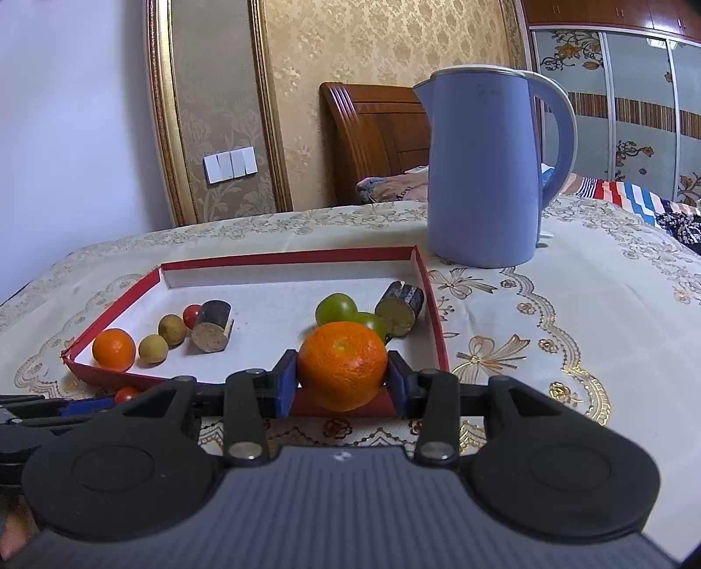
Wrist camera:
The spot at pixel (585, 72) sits 209 centimeters from the camera.
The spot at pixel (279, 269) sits 36 centimeters from the camera.
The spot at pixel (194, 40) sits 76 centimeters from the camera.
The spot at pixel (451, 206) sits 36 centimeters from the camera.
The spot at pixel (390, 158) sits 130 centimeters from the camera.
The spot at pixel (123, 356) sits 24 centimeters from the camera.
